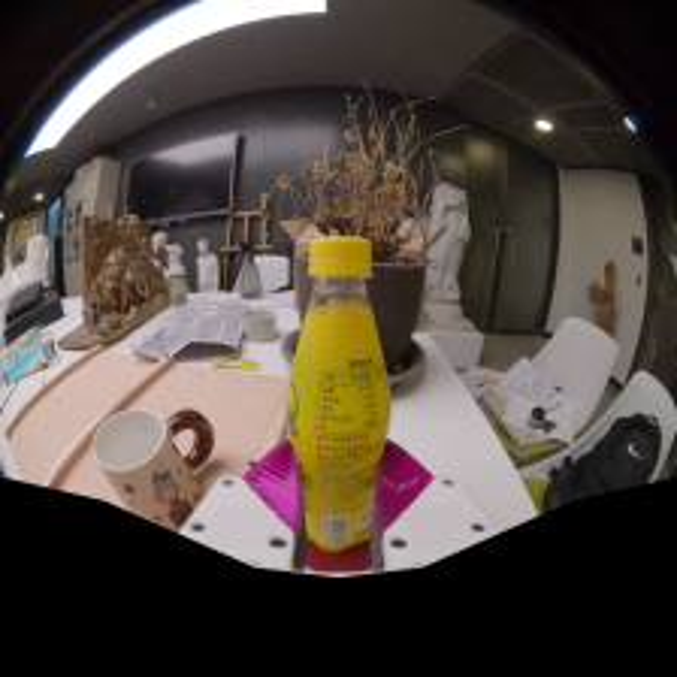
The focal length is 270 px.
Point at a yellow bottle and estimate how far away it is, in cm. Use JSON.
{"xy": [340, 394], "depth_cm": 10.3}
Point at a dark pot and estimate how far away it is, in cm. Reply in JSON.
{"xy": [397, 291], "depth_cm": 38.4}
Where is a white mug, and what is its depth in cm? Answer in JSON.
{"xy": [137, 451], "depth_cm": 19.0}
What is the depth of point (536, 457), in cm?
58.3
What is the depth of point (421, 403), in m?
0.408
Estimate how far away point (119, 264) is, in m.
0.593
